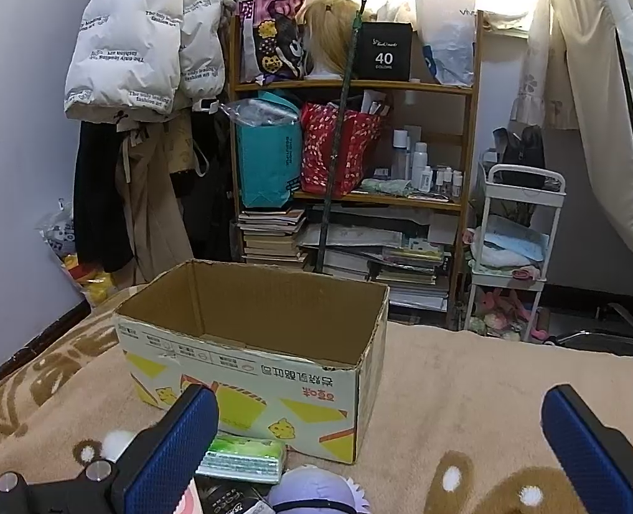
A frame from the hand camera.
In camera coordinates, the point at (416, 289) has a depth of 114.8 cm.
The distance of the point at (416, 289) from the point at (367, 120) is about 52.8 cm.
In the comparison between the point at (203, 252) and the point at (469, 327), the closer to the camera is the point at (469, 327).
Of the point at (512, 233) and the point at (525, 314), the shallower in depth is the point at (512, 233).
